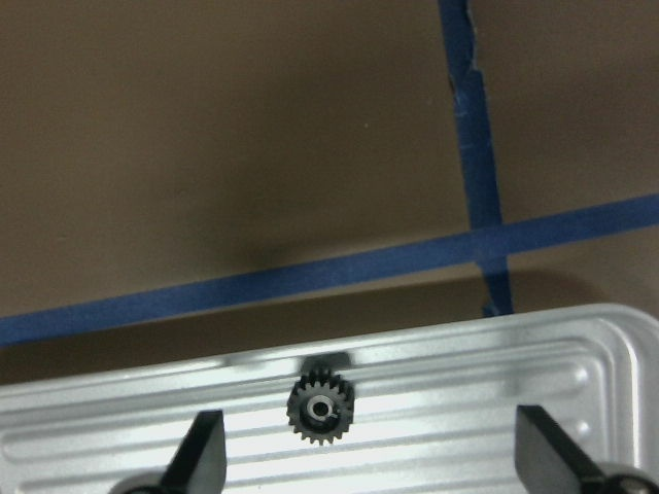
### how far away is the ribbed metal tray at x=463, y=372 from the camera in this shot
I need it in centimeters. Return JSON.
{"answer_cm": 16.0}

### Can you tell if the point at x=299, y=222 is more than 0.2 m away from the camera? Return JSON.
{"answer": false}

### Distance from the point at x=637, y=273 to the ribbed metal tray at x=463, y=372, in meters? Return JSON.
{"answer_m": 0.064}

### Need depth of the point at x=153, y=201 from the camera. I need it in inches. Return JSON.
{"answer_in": 6.1}

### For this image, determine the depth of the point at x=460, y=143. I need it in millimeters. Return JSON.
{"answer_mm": 147}

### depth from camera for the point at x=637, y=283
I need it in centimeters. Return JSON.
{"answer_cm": 15.3}

